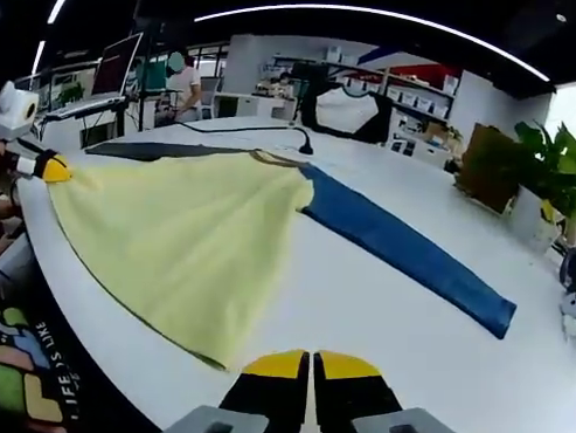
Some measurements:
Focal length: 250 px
Measured from the camera, the farther of the spot at (x=311, y=318) and the spot at (x=388, y=398) is the spot at (x=311, y=318).
Measured from the camera, the farther of the spot at (x=213, y=194) and the spot at (x=396, y=55) is the spot at (x=396, y=55).
Measured from the camera, the farther of the spot at (x=487, y=316) and the spot at (x=395, y=213) is the spot at (x=395, y=213).
Looking through the camera, the spot at (x=354, y=83) is about 181.5 in away.
